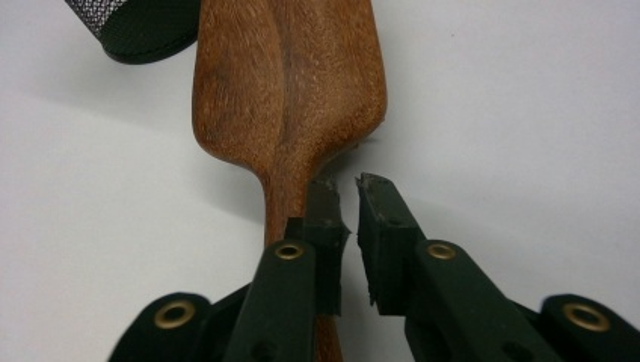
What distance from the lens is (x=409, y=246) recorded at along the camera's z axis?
71 mm

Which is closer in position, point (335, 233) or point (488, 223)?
point (335, 233)

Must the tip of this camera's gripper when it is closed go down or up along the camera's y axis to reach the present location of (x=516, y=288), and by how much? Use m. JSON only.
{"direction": "down", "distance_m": 0.031}

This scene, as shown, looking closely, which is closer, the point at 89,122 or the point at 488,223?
the point at 488,223

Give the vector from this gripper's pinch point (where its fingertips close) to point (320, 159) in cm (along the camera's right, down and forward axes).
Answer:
(-0.8, -1.4, 0.6)

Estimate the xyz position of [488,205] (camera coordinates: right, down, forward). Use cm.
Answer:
(6.7, 1.0, 12.9)

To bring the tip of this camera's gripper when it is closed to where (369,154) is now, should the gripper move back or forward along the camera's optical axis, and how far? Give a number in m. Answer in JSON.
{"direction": "forward", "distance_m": 0.038}

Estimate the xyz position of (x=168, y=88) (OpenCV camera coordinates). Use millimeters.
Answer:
(-91, -56, 197)

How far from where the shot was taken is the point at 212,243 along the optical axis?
0.460 feet

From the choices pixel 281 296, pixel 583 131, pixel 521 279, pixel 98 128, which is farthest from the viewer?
pixel 98 128

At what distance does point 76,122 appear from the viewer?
0.639 ft

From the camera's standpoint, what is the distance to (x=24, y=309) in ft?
0.454

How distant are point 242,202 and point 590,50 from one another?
0.605ft

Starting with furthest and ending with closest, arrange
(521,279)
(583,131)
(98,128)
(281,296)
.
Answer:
(98,128) → (583,131) → (521,279) → (281,296)

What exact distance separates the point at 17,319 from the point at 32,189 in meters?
0.070

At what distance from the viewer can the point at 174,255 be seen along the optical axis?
140 millimetres

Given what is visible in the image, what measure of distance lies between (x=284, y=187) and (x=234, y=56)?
0.214 ft

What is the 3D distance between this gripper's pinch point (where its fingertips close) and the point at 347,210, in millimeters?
17

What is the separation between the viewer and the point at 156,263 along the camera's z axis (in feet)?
0.458

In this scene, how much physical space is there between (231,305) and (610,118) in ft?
0.556

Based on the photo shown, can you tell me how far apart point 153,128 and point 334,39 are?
11.4 cm

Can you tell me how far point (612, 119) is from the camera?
140 millimetres

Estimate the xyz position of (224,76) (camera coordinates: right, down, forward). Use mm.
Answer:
(-38, -41, 129)

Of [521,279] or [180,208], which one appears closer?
[521,279]

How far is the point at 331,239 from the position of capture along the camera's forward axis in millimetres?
69

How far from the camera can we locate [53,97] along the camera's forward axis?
0.211m

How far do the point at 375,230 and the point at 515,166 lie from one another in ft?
0.310
